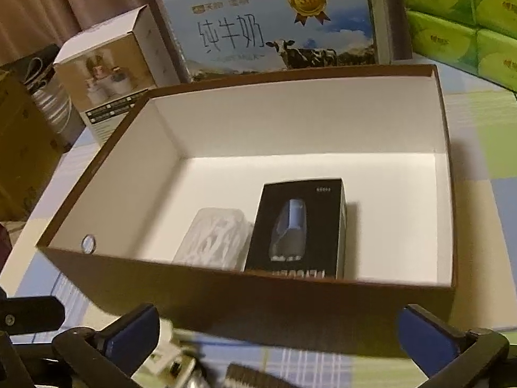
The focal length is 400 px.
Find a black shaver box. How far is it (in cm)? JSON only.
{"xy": [299, 225], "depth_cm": 35.0}
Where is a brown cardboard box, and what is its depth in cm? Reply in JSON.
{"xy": [7, 143], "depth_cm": 103.3}
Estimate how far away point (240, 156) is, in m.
0.507
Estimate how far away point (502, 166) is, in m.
0.393
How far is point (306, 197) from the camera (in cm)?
37.1
